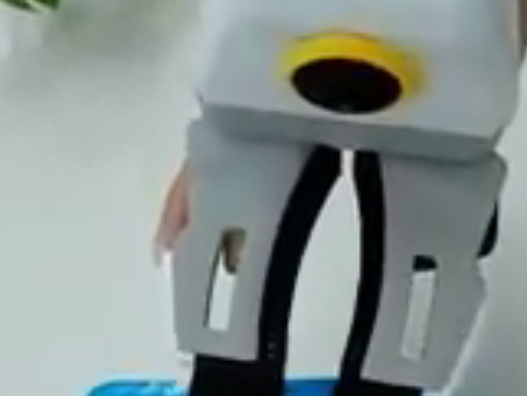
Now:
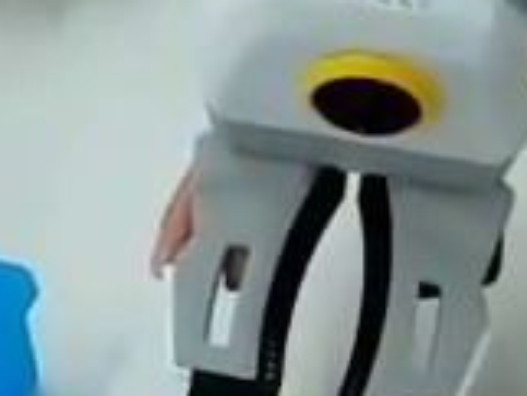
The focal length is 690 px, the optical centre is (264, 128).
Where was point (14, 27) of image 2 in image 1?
[117, 71]
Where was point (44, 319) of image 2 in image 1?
out of view
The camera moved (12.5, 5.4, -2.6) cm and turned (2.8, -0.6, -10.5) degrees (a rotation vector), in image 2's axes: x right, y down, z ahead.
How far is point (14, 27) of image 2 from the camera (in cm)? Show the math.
Match in image 1: (117, 71)
Lens distortion: too large to triangulate
Depth by eye ≈ 63.0 cm
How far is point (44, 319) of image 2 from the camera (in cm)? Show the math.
Match in image 1: out of view, so can't triangulate
Depth by eye ≈ 28.8 cm
